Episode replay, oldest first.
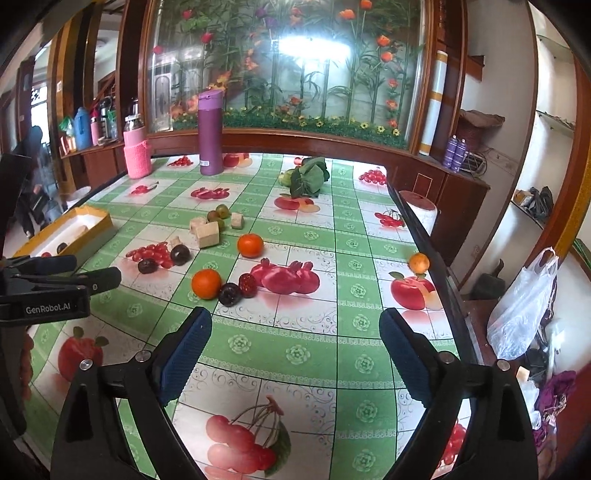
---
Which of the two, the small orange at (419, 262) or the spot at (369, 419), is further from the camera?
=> the small orange at (419, 262)
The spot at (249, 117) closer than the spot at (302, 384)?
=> no
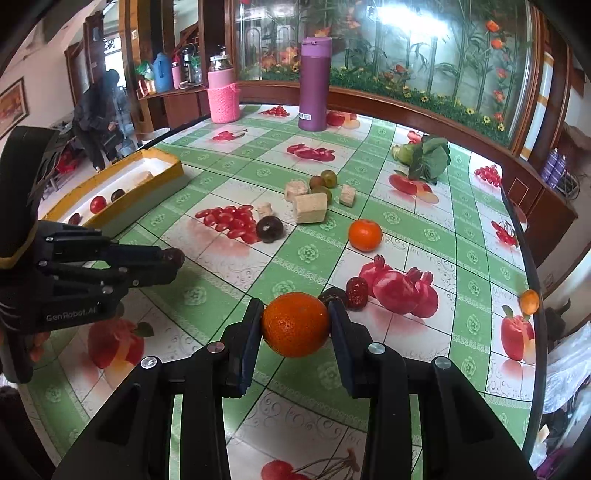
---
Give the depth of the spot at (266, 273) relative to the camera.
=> 21.0 cm
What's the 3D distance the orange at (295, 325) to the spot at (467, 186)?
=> 45.7 cm
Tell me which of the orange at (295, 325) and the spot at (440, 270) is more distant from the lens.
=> the spot at (440, 270)
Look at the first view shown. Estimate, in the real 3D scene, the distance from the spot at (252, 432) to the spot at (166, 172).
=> 65.0 cm
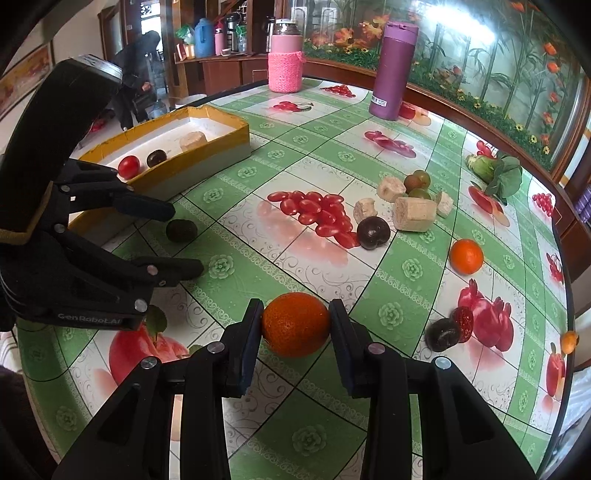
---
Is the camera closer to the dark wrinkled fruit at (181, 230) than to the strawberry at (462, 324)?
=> no
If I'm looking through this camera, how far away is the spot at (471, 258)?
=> 15.5 cm
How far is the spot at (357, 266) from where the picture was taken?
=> 17.3 cm
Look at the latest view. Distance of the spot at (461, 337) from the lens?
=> 12.0 cm
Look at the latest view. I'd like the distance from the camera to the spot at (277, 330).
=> 10.1 cm
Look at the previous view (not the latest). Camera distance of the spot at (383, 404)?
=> 5.0 cm
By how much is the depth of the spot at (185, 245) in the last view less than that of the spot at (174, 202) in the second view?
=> 10.3 cm
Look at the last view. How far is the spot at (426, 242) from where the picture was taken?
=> 19.1 cm
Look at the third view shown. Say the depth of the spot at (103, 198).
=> 11.7 cm
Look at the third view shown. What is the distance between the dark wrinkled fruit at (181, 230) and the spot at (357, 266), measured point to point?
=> 14.6 cm
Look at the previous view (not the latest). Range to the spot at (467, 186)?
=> 34.8 cm
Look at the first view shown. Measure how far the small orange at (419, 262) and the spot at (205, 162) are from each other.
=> 52.1 cm
